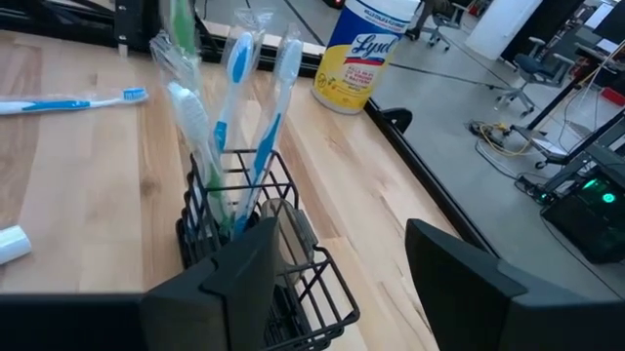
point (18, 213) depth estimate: 0.26 m
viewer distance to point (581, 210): 2.33 m
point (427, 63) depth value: 4.49 m
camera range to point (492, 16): 5.22 m
